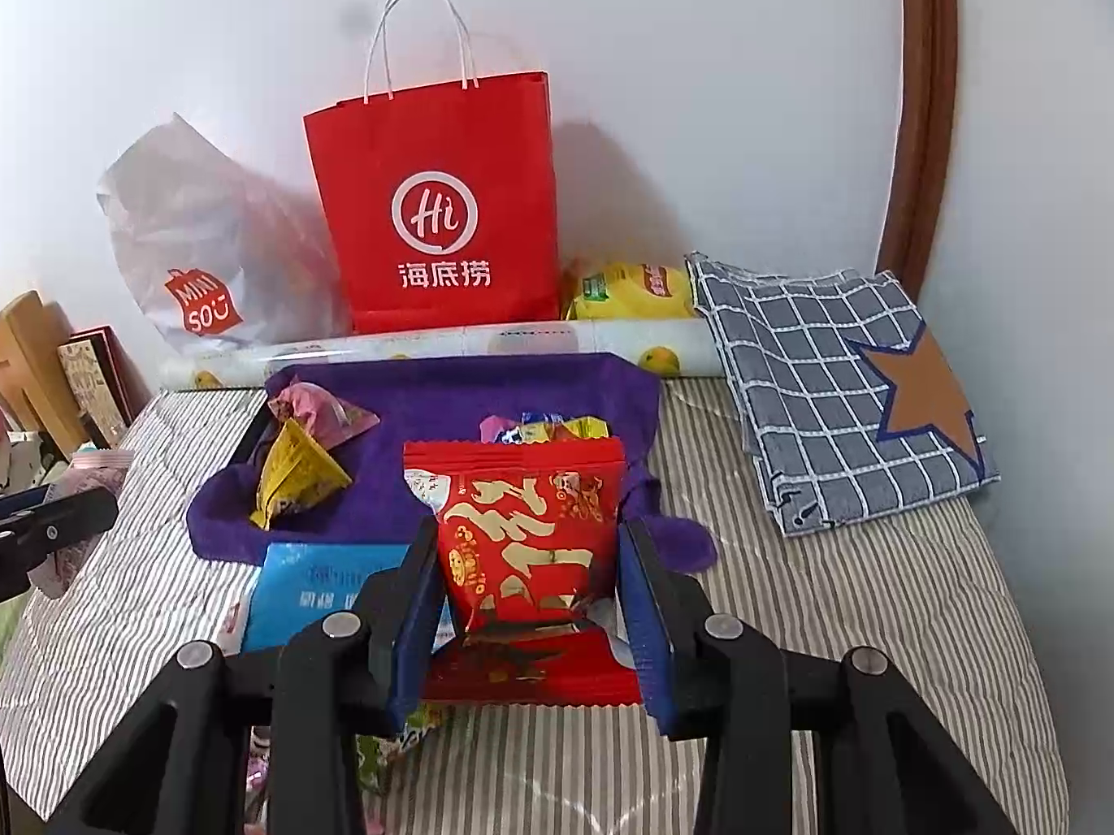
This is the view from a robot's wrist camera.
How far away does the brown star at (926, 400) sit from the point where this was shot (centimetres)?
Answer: approximately 37.3 cm
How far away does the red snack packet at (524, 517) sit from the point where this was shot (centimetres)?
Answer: approximately 10.1 cm
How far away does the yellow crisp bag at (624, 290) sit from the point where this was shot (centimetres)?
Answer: approximately 52.0 cm
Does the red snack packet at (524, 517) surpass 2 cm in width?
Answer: yes
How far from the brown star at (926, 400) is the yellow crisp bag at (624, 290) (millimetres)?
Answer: approximately 339 mm
